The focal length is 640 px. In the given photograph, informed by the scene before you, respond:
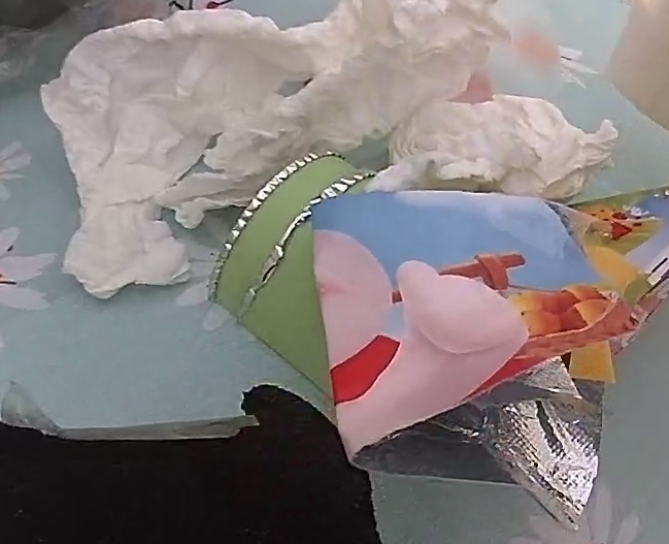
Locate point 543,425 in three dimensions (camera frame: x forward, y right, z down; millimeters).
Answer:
(140, 50, 33)

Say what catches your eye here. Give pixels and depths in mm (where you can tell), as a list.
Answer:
- colourful snack bag (477,313)
- green foil-edged wrapper (276,251): 187 mm

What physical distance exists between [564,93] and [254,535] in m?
0.288

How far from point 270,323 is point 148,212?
0.202 ft

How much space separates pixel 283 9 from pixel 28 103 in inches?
4.98

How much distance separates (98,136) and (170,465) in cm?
15.8

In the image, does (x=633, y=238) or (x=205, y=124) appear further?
(x=205, y=124)

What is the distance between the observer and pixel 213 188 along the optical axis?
0.211 metres

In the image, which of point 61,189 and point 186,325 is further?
point 61,189

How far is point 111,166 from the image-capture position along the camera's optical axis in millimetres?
214

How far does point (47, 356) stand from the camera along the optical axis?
18.7 cm

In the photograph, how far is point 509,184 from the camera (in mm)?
205

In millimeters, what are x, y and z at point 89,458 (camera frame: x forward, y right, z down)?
(89, -37, 28)

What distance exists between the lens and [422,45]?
0.622 feet

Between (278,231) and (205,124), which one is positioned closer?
(278,231)

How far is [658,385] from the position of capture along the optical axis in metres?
0.221

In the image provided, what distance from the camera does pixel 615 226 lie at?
0.186 meters

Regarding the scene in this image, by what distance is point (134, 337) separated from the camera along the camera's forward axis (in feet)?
0.641
